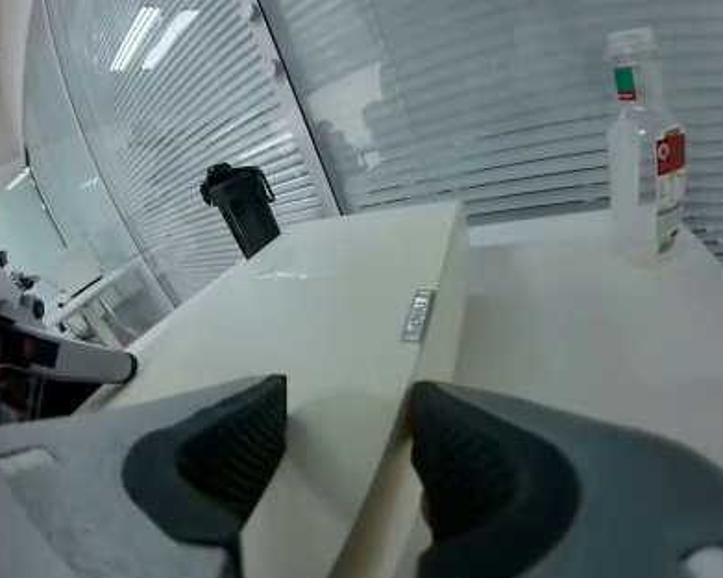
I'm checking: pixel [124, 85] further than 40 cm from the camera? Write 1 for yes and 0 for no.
1

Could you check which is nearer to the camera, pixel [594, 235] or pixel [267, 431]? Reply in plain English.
Pixel [267, 431].

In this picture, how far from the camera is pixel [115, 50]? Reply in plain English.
About 45.4 cm.

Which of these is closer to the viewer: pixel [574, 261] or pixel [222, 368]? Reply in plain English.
Pixel [222, 368], by the look of it.

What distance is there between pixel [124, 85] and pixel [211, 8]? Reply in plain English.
About 46.8 cm.

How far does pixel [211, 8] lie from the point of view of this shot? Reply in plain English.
Roughly 32.7 cm.

